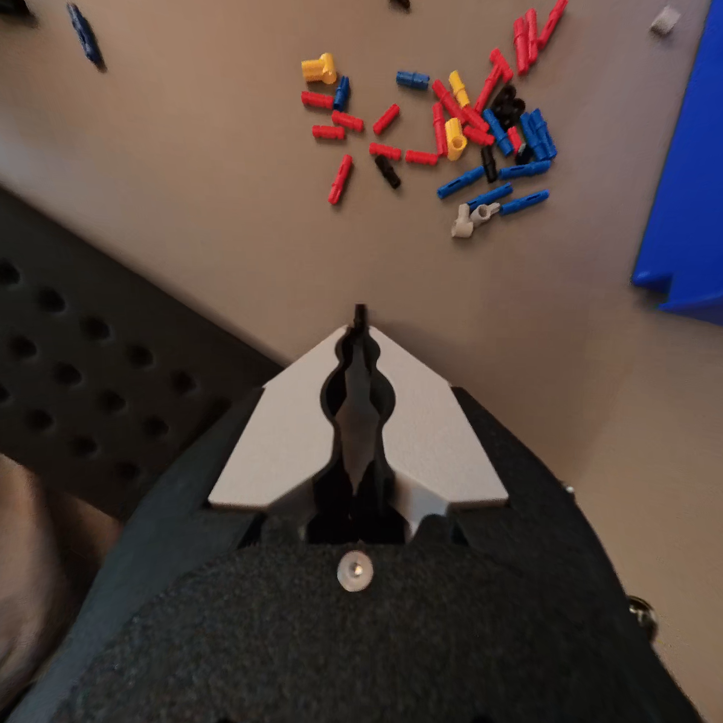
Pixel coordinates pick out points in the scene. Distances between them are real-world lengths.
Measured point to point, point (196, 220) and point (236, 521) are 14.7 centimetres apart.
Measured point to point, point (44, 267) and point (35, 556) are 16.3 centimetres apart.
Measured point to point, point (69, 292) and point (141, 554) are 13.2 centimetres apart.
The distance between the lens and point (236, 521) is 6.0 centimetres.
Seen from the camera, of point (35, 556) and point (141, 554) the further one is point (35, 556).
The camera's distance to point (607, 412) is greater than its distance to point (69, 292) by 2.8 centimetres.
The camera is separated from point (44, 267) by 13.1 centimetres.
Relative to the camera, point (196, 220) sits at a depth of 15.0 centimetres.
